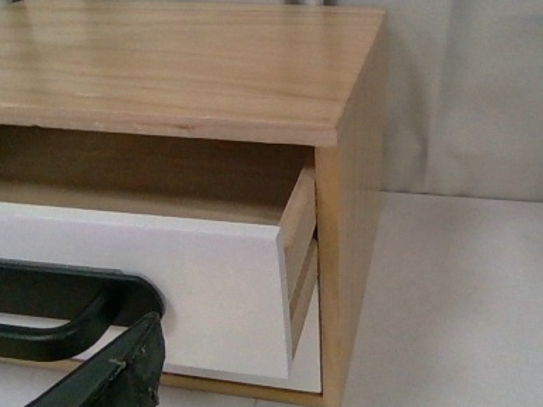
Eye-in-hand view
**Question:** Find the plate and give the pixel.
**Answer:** Not in the image

**Question:** Tell me the distance from the camera to the spot at pixel (136,14). Answer in millimeters.
**Answer:** 499 millimetres

